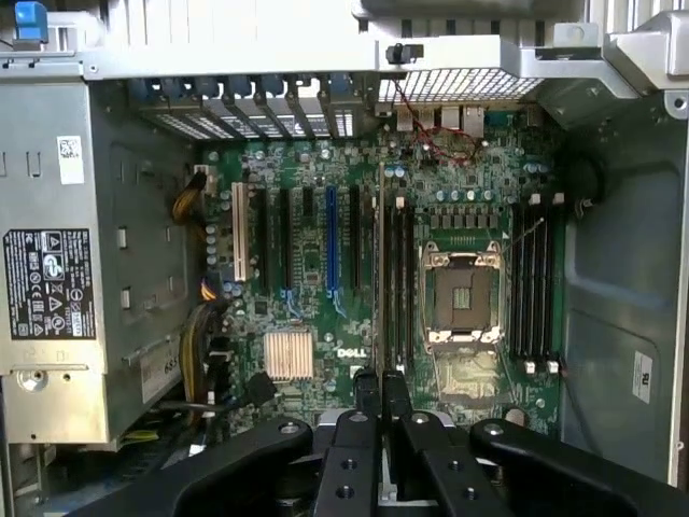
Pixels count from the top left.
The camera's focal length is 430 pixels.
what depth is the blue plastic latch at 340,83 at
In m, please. approx. 0.253 m
